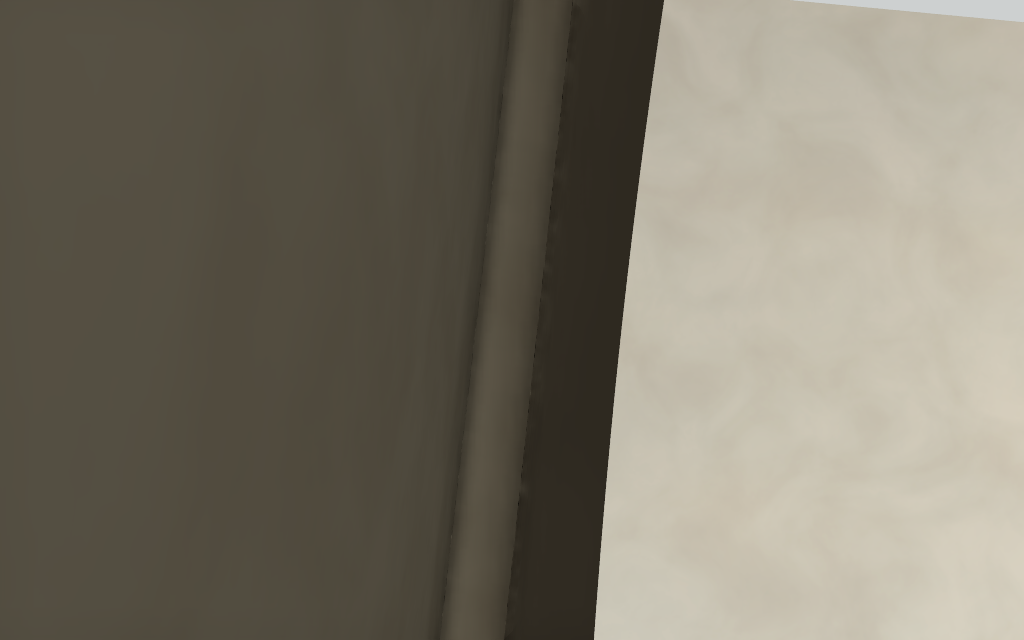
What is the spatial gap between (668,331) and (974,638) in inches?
56.95

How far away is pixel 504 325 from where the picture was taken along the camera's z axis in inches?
71.86

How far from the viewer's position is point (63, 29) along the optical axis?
22.1 centimetres

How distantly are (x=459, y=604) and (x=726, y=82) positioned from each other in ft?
6.835

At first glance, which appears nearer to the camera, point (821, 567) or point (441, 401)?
point (441, 401)

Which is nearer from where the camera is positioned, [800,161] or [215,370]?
[215,370]

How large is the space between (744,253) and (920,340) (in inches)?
26.69

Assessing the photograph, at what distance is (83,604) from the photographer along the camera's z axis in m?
0.264

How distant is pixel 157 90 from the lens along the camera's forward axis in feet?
0.906

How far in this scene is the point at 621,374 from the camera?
9.266 feet

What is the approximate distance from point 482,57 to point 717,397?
5.915 ft

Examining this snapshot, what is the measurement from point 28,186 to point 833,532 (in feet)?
9.595

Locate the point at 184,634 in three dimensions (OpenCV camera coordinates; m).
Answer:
(-0.142, 0.137, 0.350)

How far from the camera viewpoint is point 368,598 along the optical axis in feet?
2.639

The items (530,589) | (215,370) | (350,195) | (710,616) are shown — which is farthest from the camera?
(710,616)

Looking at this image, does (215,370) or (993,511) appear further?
(993,511)

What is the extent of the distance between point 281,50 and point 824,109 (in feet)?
9.418

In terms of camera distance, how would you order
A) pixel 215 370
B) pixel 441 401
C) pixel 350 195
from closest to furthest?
1. pixel 215 370
2. pixel 350 195
3. pixel 441 401

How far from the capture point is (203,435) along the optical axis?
1.140 feet

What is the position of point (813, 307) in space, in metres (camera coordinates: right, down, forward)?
(1.061, -0.044, 2.834)

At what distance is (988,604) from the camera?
2.721 m

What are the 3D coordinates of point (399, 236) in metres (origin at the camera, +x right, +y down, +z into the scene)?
(-0.106, -0.079, 0.760)

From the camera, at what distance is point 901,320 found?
9.261ft
